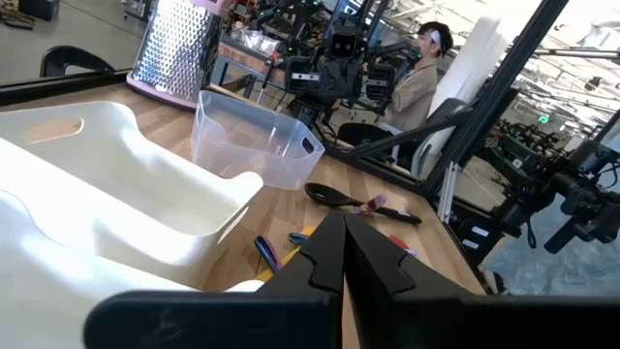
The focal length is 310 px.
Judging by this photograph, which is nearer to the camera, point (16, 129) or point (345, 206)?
point (16, 129)

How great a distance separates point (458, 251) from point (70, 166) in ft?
1.804

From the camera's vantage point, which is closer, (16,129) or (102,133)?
(16,129)

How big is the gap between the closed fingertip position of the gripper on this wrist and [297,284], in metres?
0.051

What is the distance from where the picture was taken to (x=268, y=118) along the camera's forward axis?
0.565 m

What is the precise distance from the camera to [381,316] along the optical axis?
6.4 cm

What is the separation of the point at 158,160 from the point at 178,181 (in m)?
0.034

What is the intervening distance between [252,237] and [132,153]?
165 millimetres

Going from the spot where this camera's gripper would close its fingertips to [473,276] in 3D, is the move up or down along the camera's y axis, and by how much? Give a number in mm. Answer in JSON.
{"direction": "down", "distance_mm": 134}

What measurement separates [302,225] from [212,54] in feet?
1.325

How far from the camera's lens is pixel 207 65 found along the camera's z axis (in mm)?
603

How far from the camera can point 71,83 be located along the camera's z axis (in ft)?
1.513

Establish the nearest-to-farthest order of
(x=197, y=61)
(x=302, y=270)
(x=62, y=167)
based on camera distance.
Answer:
(x=302, y=270), (x=62, y=167), (x=197, y=61)

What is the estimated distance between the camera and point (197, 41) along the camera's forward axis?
1.873 ft

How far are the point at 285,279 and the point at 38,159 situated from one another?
0.812ft

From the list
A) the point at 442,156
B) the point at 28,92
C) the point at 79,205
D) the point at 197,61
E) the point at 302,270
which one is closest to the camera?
the point at 302,270

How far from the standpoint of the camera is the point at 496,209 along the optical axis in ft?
2.790

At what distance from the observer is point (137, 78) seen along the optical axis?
0.577m

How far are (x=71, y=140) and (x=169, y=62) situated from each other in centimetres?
32.4

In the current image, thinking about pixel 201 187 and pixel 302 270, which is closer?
pixel 302 270

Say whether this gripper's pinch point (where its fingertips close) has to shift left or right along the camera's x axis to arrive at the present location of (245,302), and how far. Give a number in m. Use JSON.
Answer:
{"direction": "left", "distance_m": 0.017}

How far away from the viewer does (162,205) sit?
31.9cm

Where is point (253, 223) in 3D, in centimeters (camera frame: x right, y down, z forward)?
(-6.7, 5.2, 35.6)

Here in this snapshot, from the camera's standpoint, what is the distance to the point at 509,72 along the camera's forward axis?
0.671 m

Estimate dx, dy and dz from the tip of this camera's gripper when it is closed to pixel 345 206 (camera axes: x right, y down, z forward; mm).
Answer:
(41, 25, 376)

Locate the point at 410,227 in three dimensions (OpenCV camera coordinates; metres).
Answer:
(0.166, 0.085, 0.531)

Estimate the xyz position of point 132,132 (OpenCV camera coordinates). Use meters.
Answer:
(-0.201, -0.050, 0.348)
